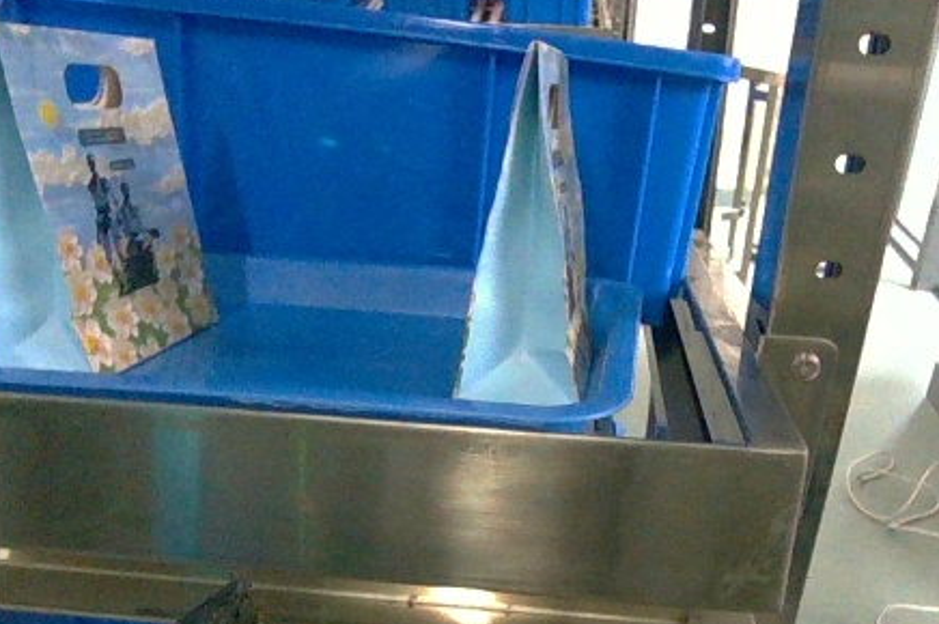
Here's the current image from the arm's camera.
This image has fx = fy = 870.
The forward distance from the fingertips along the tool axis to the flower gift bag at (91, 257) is 11.9 inches.
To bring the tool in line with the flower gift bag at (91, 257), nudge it left.
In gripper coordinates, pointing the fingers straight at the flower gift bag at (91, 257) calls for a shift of 8.8 inches to the left and 2.5 inches down.
